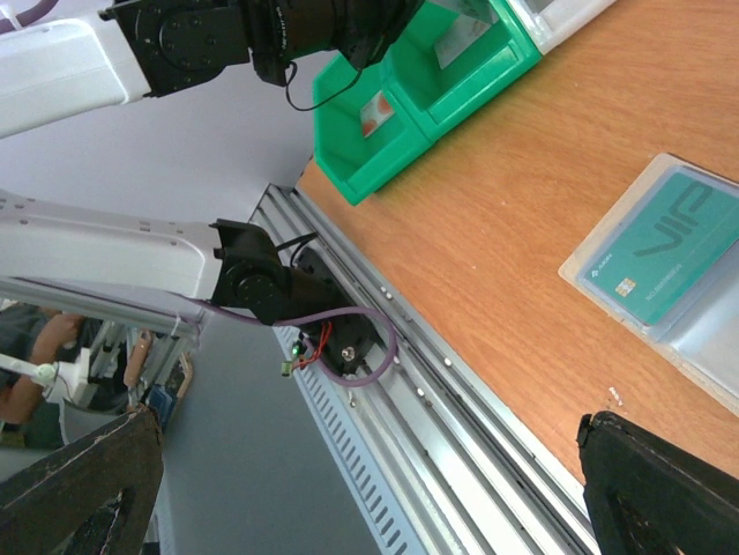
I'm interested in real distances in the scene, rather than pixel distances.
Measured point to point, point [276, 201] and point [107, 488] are 68.3 cm apart.
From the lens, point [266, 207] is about 75.2 cm away.
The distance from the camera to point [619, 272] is 29.1 cm.
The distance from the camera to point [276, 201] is 73.3 cm.
